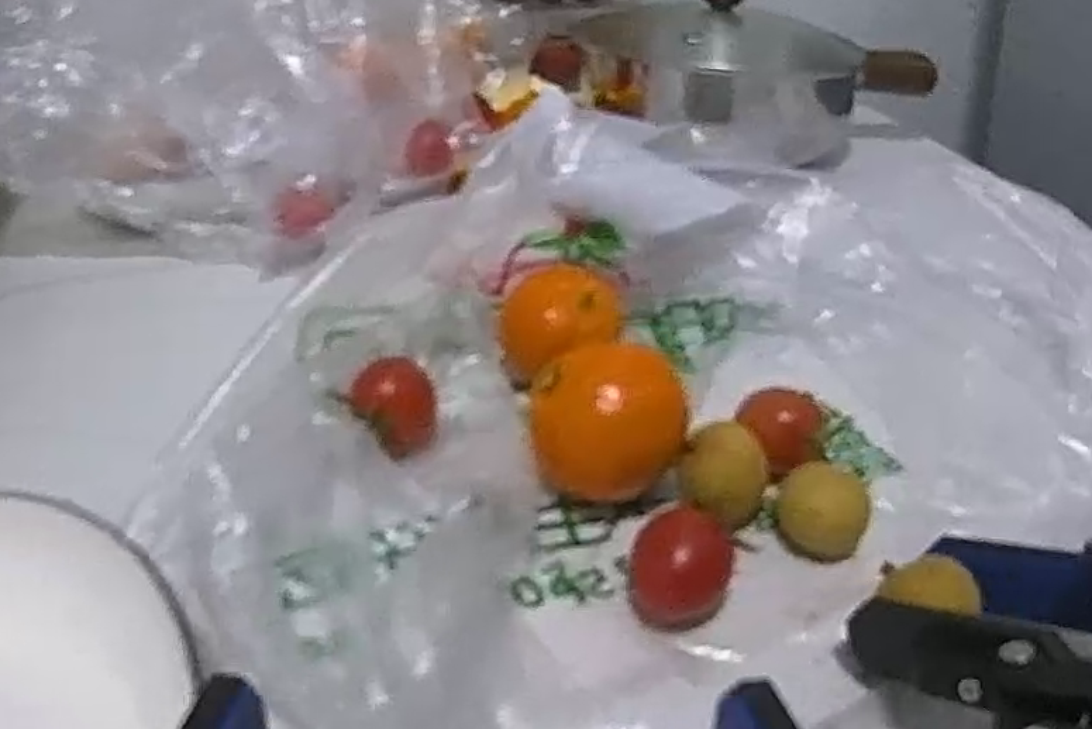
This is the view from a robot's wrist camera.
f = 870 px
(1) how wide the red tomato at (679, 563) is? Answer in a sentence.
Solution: I'd put it at 1.0 inches.
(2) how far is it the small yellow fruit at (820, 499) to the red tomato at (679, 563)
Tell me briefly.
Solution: Estimated: 1.8 inches.
